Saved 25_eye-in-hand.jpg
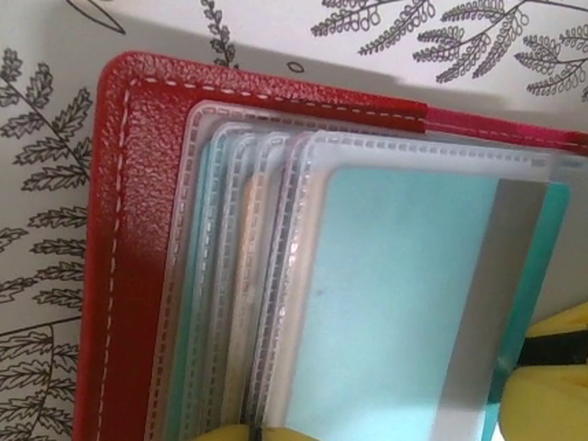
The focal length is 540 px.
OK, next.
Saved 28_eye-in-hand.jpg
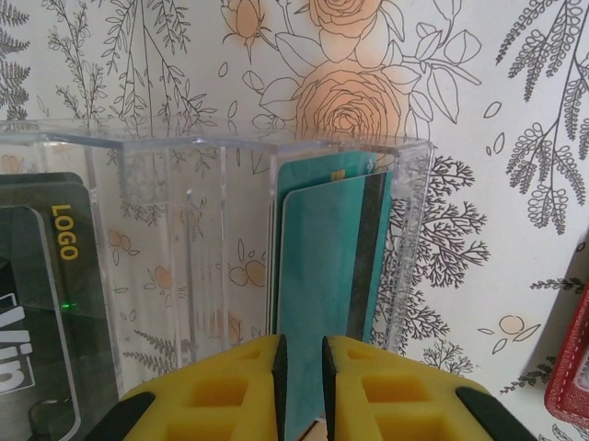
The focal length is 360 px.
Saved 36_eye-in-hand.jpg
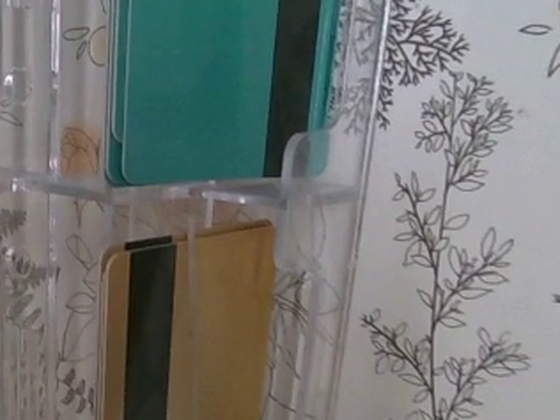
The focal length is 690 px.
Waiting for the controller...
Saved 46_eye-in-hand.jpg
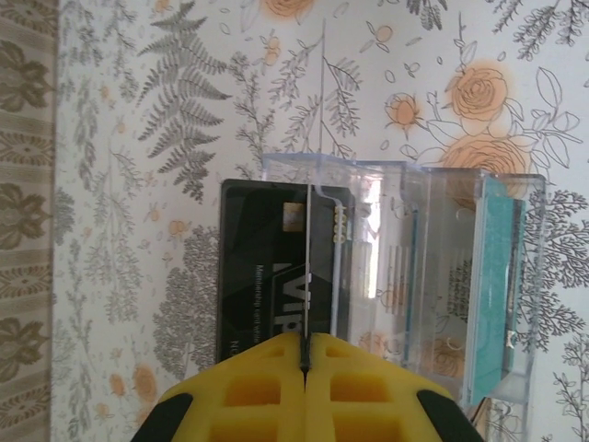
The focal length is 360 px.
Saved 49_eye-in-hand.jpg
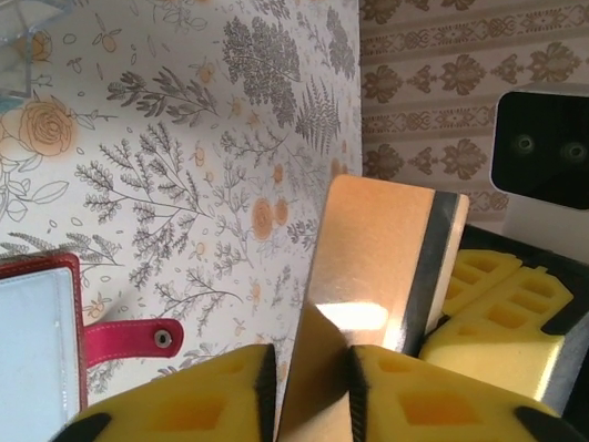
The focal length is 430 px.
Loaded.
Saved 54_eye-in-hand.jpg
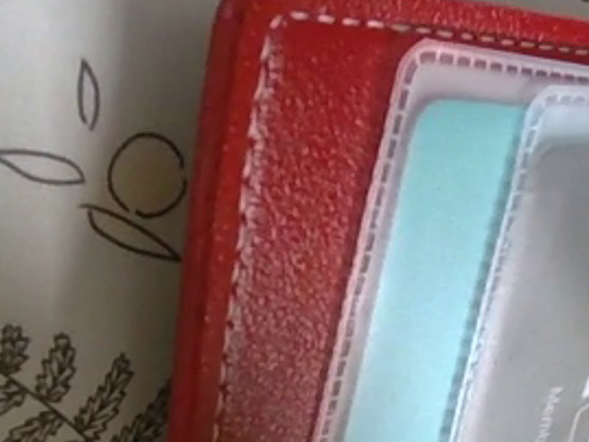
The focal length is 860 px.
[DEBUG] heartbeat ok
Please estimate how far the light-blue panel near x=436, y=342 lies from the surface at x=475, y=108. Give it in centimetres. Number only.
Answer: 2.3
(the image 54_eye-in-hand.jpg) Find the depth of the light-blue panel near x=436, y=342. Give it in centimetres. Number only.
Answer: 8.4
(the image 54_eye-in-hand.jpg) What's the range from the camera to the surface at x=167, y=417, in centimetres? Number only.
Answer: 7.9
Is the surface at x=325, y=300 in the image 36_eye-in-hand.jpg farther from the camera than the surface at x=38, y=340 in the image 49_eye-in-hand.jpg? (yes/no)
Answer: No.
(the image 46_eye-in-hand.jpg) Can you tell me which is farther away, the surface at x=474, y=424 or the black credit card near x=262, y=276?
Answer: surface at x=474, y=424
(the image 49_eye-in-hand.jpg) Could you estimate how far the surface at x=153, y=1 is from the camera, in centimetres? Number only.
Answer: 27.1
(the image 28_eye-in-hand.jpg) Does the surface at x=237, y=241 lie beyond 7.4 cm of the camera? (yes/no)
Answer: Yes.
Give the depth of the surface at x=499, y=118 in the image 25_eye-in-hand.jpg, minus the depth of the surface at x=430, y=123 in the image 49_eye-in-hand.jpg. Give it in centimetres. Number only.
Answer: -60.7
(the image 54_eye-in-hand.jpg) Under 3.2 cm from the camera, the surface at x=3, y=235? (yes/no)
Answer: No.
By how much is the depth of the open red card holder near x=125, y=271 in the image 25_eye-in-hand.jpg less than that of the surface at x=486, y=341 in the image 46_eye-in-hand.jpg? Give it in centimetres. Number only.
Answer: 7.2
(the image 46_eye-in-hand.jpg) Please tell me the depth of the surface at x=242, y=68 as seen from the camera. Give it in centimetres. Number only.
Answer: 25.5
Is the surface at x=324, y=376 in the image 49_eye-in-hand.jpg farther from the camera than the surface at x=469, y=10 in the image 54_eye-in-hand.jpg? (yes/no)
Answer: Yes.
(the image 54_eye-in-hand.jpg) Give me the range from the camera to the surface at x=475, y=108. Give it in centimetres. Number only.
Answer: 7.7
